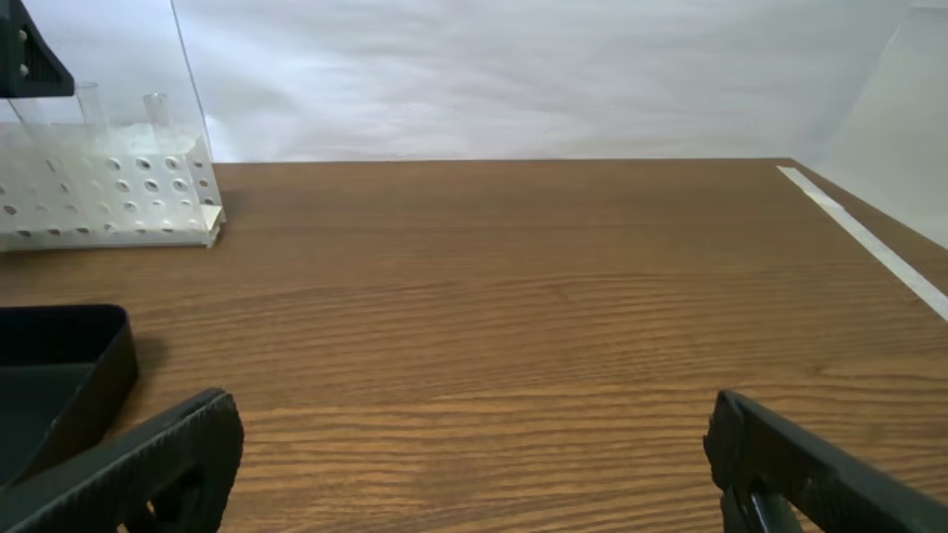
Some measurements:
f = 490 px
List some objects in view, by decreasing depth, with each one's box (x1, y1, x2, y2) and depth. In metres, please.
1. white test tube rack: [0, 84, 225, 252], 0.391 m
2. black plastic tray: [0, 305, 138, 489], 0.304 m

